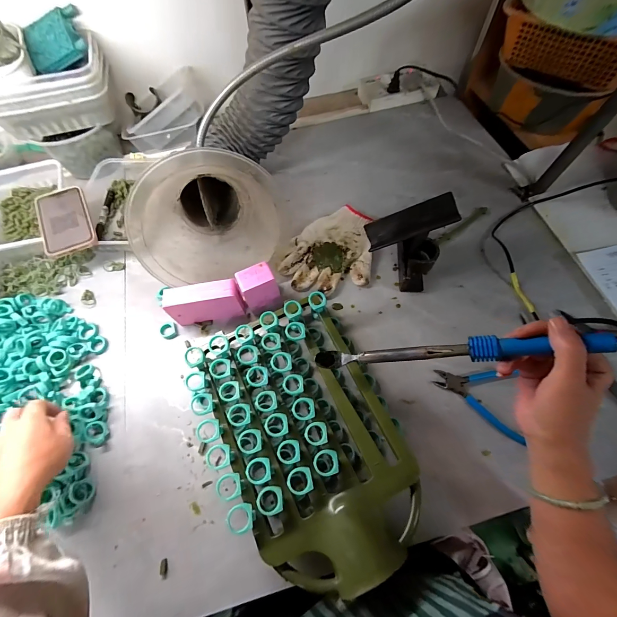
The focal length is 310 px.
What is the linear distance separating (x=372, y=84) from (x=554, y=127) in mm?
421

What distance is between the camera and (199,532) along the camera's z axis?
1.232 ft

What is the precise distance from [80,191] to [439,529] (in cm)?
78.6

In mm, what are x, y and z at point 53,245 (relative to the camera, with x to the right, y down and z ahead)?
(-431, -106, 519)

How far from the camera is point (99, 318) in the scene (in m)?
0.519

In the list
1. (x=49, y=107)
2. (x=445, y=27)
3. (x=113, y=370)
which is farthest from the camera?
(x=445, y=27)

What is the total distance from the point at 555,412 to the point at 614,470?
27.6 cm

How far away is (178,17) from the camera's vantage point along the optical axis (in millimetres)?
687

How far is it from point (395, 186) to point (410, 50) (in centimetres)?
42.3

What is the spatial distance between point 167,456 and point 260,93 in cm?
55.9

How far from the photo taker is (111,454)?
0.423 meters

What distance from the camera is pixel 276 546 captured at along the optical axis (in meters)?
0.331

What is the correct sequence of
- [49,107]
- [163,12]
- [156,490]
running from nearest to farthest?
[156,490] < [49,107] < [163,12]

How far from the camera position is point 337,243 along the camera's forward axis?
0.557 meters

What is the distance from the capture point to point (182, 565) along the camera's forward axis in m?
0.363

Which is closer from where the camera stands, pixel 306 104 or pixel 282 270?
pixel 282 270

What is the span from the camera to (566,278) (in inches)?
20.56

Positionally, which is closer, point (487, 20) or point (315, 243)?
point (315, 243)

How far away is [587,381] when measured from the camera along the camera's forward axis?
26.6 cm

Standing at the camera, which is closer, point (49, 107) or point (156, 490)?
point (156, 490)

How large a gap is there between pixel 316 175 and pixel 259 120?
181 millimetres

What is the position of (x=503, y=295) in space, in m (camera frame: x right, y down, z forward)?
(0.322, -0.022, 0.506)

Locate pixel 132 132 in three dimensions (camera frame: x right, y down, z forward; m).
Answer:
(-0.372, -0.372, 0.649)
